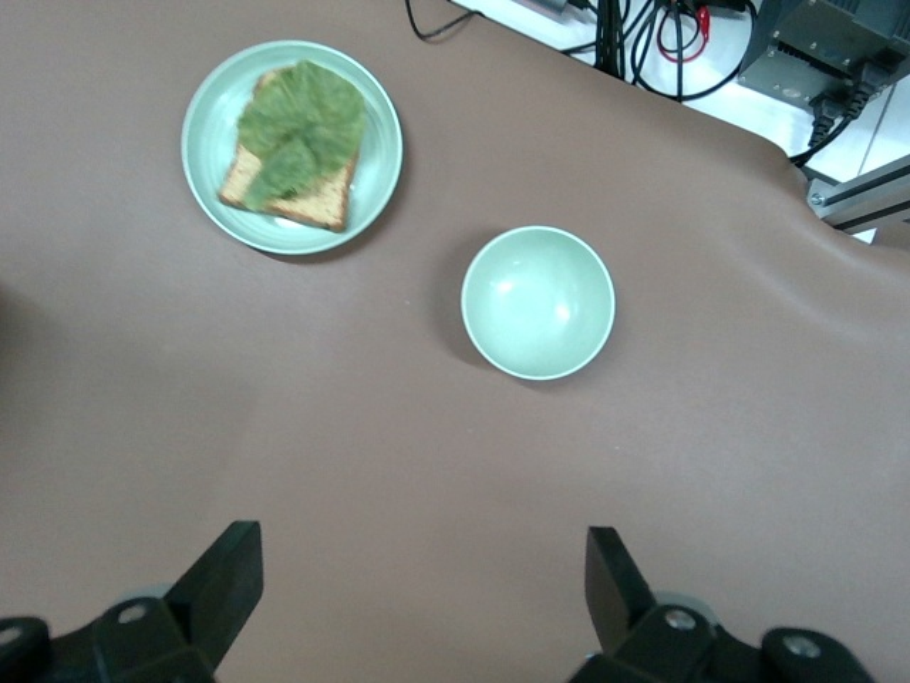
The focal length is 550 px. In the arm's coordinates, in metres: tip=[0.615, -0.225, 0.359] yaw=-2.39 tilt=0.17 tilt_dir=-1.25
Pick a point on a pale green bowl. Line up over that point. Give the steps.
Pale green bowl: at (538, 298)
Where the gripper would land: (422, 440)
Offset right in the image: about 0.112 m
Offset up in the image: about 0.133 m
Image right, in the arm's axes = (cos(yaw), sin(yaw)) = (cos(-2.39), sin(-2.39)) = (-0.731, -0.683)
Image up, in the arm's axes = (-sin(yaw), cos(yaw)) = (0.683, -0.731)
Move = offset right * image right + offset up * image up = 0.112 * (-0.731, -0.683) + 0.133 * (0.683, -0.731) = (0.009, -0.174) m
Goal = tip + move = (0.615, -0.225) + (0.009, -0.174) = (0.624, -0.399) m
Length of the move = sqrt(0.009^2 + (-0.174)^2) = 0.174 m
Lined up already (within 0.02 m)? 0.174 >= 0.02, so no
